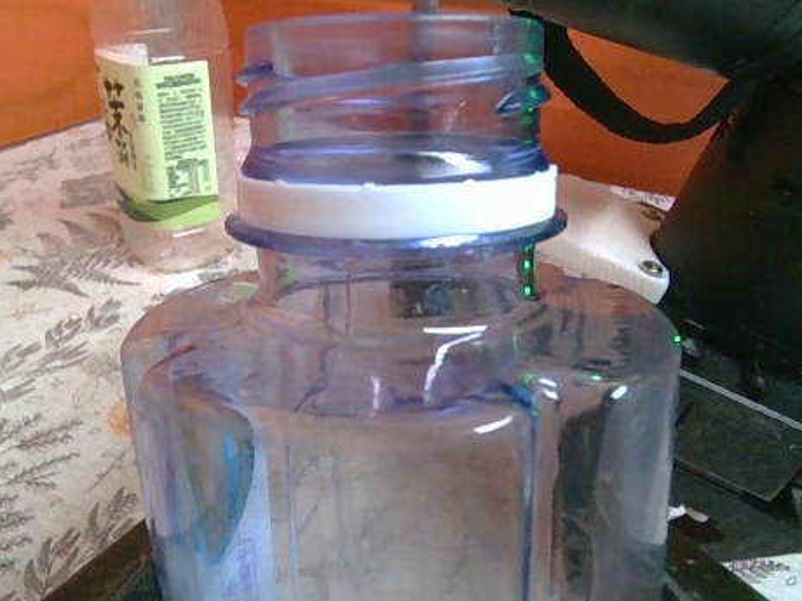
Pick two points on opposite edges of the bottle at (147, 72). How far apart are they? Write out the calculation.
Actual size ≈ 6.7 cm
Opposite edges: (97, 76), (229, 66)
Size in the image = √((229 − 97)² + (76 − 66)²) = 132 px
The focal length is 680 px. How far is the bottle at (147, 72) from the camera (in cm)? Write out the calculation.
Distance = focal length × actual size ÷ size in the image = 680 × 6.7 ÷ 132 = 34.5 cm
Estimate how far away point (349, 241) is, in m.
0.070
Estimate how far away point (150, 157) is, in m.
0.352
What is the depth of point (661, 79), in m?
0.547
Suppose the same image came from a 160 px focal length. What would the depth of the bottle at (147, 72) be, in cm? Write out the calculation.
Distance = focal length × actual size ÷ size in the image = 160 × 6.7 ÷ 132 = 8.1 cm
